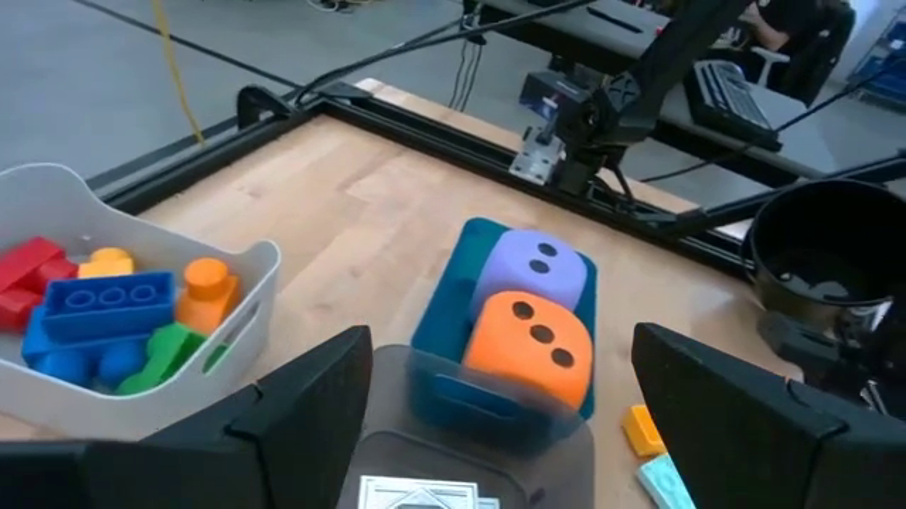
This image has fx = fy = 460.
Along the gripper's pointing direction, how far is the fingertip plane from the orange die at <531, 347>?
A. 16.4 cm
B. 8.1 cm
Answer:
A
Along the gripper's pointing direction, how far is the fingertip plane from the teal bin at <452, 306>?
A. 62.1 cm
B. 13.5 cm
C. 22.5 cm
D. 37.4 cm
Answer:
C
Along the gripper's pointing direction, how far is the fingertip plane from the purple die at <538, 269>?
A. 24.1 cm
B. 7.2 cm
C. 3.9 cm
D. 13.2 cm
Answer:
A
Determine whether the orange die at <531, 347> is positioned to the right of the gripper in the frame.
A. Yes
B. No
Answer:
A
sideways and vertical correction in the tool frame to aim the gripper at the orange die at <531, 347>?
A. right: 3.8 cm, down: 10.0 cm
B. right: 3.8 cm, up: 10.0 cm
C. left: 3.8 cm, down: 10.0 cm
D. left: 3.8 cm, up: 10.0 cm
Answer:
A
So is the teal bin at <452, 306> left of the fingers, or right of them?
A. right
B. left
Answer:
B
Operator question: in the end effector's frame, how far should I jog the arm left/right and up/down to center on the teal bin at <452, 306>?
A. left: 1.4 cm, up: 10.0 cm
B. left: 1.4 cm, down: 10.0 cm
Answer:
B
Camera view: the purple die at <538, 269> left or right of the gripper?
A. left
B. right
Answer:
B
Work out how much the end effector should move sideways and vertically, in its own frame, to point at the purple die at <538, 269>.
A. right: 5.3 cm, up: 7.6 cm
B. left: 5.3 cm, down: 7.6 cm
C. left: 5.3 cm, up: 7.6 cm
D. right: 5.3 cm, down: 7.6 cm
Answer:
D
